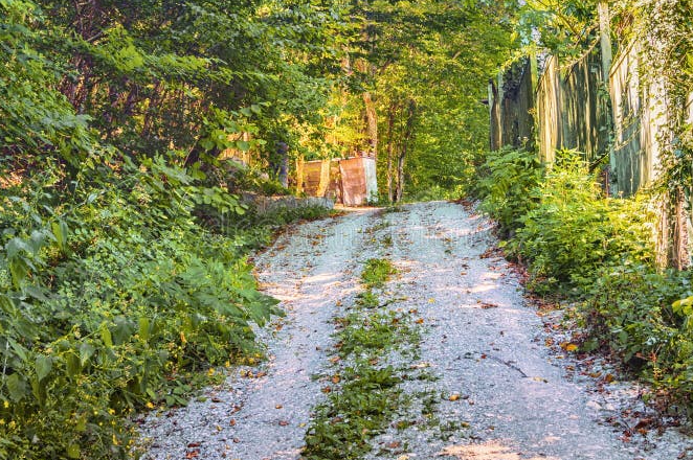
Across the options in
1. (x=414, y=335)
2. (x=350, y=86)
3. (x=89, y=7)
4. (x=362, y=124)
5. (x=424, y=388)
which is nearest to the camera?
(x=424, y=388)

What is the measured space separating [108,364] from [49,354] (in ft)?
2.02

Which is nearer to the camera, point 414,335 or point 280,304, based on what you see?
point 414,335

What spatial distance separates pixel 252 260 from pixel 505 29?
345 inches

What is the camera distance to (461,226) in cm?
1522

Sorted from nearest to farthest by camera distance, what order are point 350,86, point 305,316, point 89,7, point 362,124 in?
point 305,316 → point 89,7 → point 350,86 → point 362,124

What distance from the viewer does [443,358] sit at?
6750 millimetres

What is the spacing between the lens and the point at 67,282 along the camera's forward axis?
17.5 feet

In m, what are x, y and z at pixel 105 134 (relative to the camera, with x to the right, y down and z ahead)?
(-3.98, -1.58, 12.03)

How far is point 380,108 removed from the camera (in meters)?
30.4

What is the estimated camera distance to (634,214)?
739 cm

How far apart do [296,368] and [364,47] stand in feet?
46.3

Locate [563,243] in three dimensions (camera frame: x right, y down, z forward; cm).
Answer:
(260, 16, 864)

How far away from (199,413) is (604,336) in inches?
141

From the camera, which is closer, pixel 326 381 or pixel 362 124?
pixel 326 381

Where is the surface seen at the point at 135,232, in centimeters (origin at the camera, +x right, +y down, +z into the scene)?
(-169, 2, 587)

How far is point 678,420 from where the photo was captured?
15.5ft

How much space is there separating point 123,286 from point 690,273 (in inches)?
174

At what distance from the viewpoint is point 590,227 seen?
27.3 ft

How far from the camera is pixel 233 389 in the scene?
22.2 ft

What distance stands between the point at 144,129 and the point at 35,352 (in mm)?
9270

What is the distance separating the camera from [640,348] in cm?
563

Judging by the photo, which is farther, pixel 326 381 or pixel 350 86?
pixel 350 86
